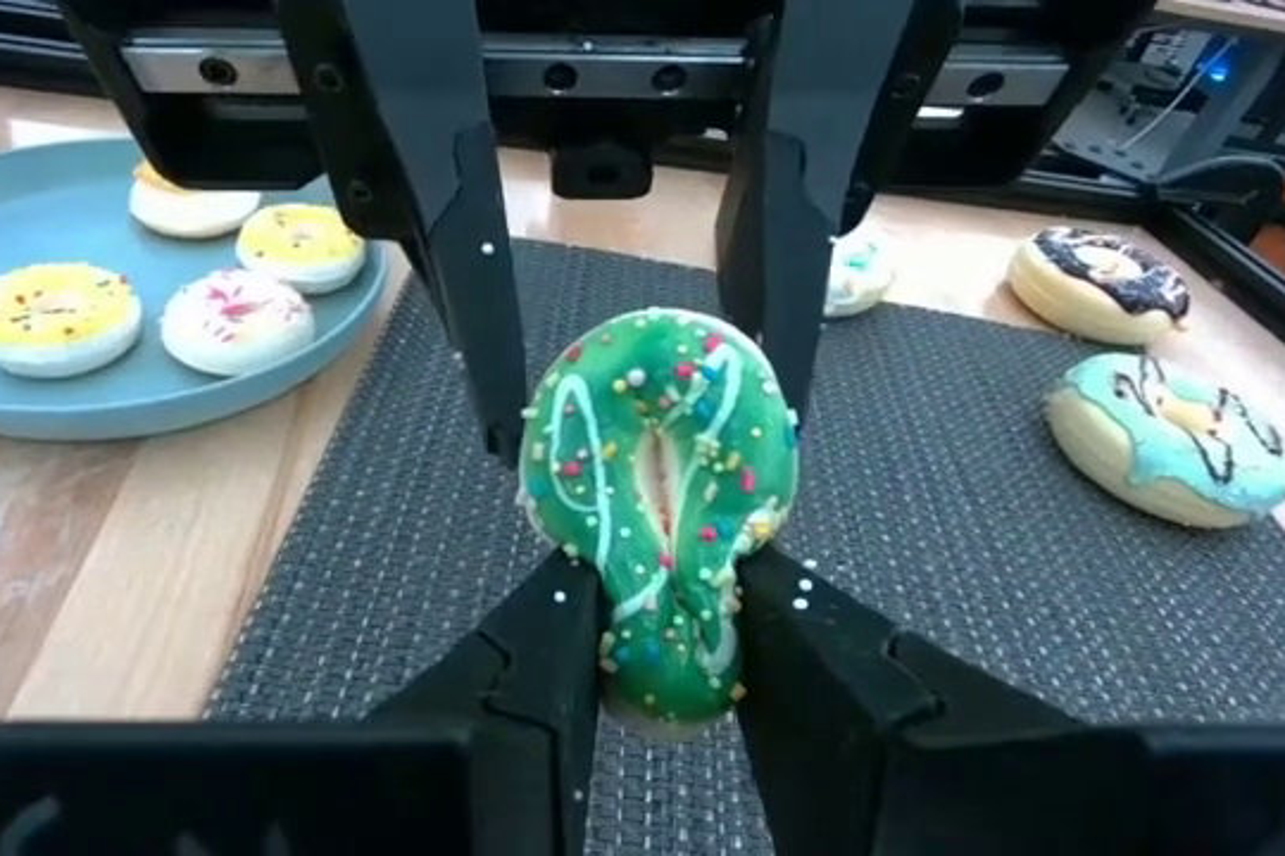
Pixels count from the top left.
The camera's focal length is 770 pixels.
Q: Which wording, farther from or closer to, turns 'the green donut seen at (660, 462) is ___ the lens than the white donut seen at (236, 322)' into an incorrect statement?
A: farther from
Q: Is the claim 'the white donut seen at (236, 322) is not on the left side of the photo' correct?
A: no
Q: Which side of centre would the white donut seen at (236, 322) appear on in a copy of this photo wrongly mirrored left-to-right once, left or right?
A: right
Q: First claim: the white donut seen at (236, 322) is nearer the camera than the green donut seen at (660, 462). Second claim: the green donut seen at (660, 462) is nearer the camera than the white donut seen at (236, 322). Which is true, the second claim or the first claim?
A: the second claim
